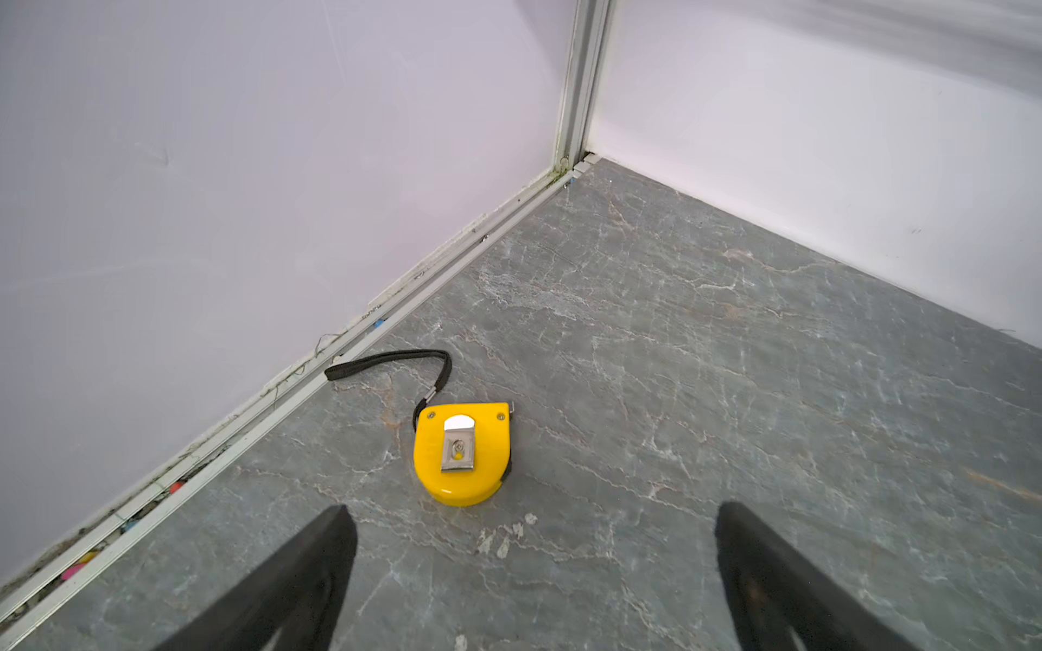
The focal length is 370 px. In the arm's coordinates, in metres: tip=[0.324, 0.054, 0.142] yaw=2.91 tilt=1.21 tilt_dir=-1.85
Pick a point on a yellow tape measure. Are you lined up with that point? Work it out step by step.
Yellow tape measure: pixel (462, 453)
Going straight down, the gripper lands at: (495, 606)
Gap right in the picture ≈ -0.024 m
Gap up in the picture ≈ 0.065 m
Picture right, in the arm's axes = (cos(yaw), sin(yaw)) = (cos(2.91), sin(2.91)) = (-0.973, 0.230)
Picture up, in the arm's axes = (-sin(yaw), cos(yaw)) = (-0.230, -0.973)
Move = gap right · picture right + gap up · picture up = -0.024 · (-0.973, 0.230) + 0.065 · (-0.230, -0.973) = (0.008, -0.069) m
New position = tip + move = (0.324, 0.054) + (0.008, -0.069) = (0.332, -0.015) m
Length of the move = √(0.008² + (-0.069)²) = 0.069 m
Lined up (within 0.02 m)? 0.069 ≥ 0.02, so no
